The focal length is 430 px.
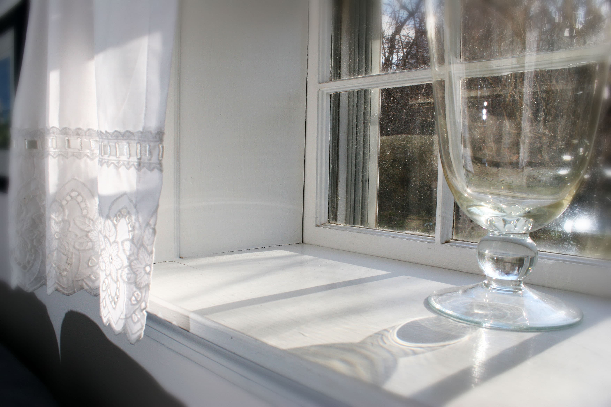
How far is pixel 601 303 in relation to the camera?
62cm

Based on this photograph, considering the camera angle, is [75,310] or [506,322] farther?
[75,310]

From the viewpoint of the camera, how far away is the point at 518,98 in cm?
47

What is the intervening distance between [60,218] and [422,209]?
69cm

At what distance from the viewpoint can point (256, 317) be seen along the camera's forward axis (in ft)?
1.85

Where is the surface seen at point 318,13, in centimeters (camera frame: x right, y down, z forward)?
(3, -46, 105)

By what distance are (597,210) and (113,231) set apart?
2.43ft

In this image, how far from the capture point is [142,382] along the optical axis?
0.75 metres

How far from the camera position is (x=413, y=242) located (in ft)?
2.91

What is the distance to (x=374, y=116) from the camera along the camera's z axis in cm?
98

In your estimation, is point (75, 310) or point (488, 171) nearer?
point (488, 171)

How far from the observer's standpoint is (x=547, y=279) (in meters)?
0.71

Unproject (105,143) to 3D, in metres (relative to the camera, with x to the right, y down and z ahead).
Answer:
(-0.30, -0.09, 0.64)

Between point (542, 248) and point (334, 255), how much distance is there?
1.32 feet

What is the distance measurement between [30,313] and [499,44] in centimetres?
132

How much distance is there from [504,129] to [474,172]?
59 millimetres

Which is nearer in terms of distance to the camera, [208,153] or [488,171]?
[488,171]

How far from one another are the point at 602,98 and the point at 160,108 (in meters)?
0.54

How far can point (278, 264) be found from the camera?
857 mm

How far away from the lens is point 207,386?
59 cm

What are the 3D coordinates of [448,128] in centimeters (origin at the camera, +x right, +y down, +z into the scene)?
(17, -9, 53)

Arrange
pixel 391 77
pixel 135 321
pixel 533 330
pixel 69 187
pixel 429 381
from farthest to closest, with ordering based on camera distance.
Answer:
pixel 391 77
pixel 69 187
pixel 135 321
pixel 533 330
pixel 429 381

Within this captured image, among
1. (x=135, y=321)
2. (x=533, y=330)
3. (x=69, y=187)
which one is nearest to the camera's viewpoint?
(x=533, y=330)
